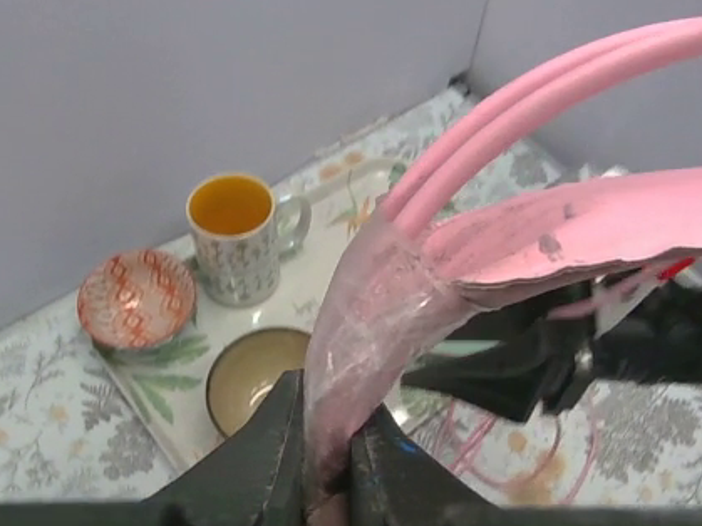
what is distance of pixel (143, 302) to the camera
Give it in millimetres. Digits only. 701
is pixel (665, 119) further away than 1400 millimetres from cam No
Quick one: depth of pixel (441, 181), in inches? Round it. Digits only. 5
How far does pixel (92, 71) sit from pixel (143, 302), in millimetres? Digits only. 242
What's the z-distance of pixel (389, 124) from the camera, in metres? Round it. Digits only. 0.93
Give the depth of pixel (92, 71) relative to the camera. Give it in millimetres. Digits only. 585
